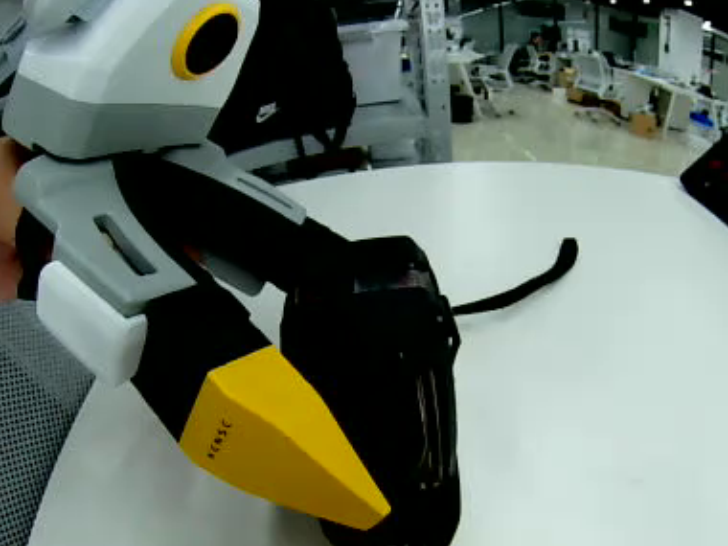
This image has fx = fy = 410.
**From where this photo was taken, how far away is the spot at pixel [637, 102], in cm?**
about 345.7 centimetres

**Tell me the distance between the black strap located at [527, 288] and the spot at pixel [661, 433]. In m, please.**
about 0.111 metres

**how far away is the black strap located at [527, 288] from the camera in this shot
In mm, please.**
about 221 millimetres

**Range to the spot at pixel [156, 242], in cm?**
about 9.3 centimetres

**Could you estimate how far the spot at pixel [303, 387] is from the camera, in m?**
about 0.084 metres

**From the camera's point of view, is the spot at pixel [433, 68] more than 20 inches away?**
yes

